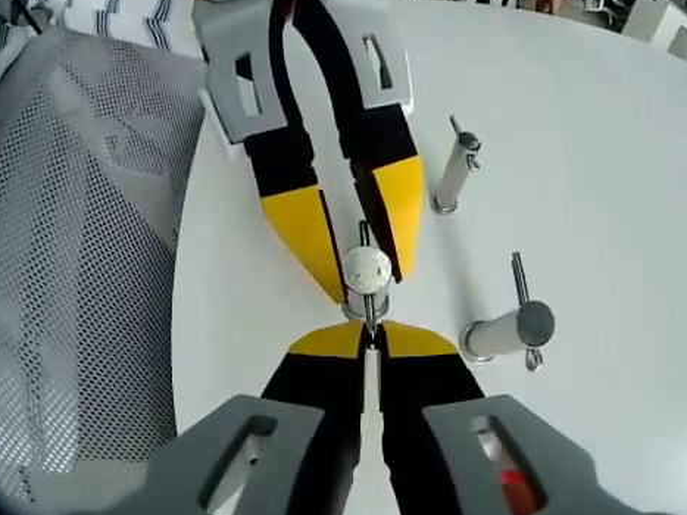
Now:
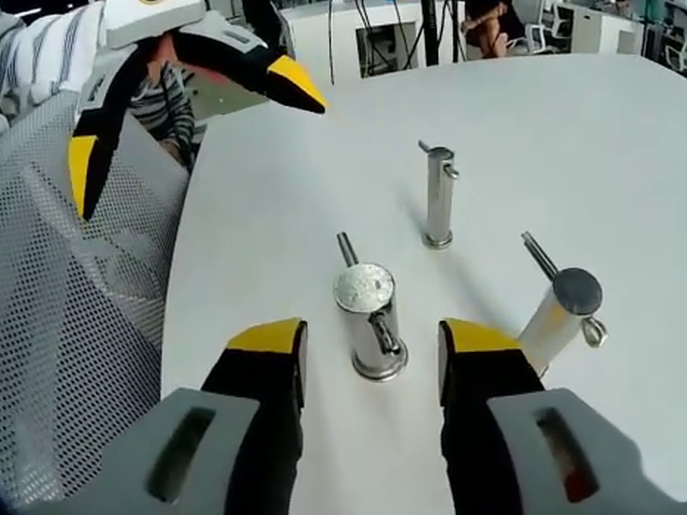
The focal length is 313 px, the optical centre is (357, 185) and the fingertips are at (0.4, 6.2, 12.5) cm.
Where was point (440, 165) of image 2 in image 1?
[464, 152]
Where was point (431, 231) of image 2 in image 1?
[439, 196]
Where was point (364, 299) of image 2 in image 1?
[365, 281]
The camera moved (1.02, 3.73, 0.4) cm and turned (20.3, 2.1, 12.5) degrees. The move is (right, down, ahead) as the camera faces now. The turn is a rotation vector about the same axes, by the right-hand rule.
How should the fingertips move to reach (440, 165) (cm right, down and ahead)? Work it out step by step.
Match in image 1: (464, 152)
Lens distortion: small
Corrected for the turn = (464, 152) rotated by (-20.3, -2.1, -12.5) degrees = (455, 242)
Disparity in y = 242 - 165 = 77 px
Pixels from centre = 242 - 185 = 57 px
Depth = (focal length * move down - pixels from centre * move ahead) / disparity = (313 * 3.73 - 57 * 0.4) / 77 = (1167.49 - 22.8) / 77 = 1144.69 / 77 = 14.9 cm
Right of the camera: about 4.1 cm
Down from the camera: about -1.0 cm
Offset = (right, down, depth) - fingertips = (4.1, -1.0, 14.9) - (0.4, 6.2, 12.5) = (3.7, -7.2, 2.4) cm
Between the fingers? no
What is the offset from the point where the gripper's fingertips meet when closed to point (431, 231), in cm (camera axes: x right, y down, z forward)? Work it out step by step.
Match in image 1: (439, 196)
Lens distortion: small
Corrected for the turn = (439, 196) rotated by (-20.3, -2.1, -12.5) degrees = (445, 293)
Disparity in y = 293 - 231 = 62 px
Pixels from centre = 293 - 185 = 108 px
Depth = (focal length * move down - pixels from centre * move ahead) / disparity = (313 * 3.73 - 108 * 0.4) / 62 = (1167.49 - 43.2) / 62 = 1124.29 / 62 = 18.1 cm
Right of the camera: about 4.4 cm
Down from the camera: about 2.8 cm
Offset = (right, down, depth) - fingertips = (4.4, 2.8, 18.1) - (0.4, 6.2, 12.5) = (4.0, -3.4, 5.6) cm
Between the fingers? no
